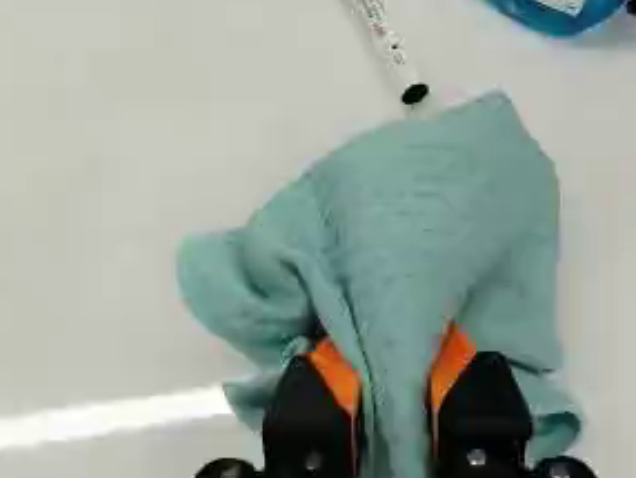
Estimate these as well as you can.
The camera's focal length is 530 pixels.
Query: Guess how far pixel x=490, y=310 is from the lens.
Result: Estimated at 15.2 cm.
Query: what is distance of pixel x=30, y=130 to the camera
Result: Roughly 32.1 cm.
Query: Now find how far pixel x=159, y=230 is from pixel x=112, y=65.
Result: ~12.0 cm
Query: How far is pixel x=432, y=138 from me, looking through this camera?
Result: Pixel x=432, y=138 sits about 15.0 cm away.
Query: How far off is pixel x=112, y=65 from whoever took this picture?
Result: About 33.8 cm from the camera.
Query: What is the depth value of pixel x=499, y=259?
Result: Maybe 14.6 cm.
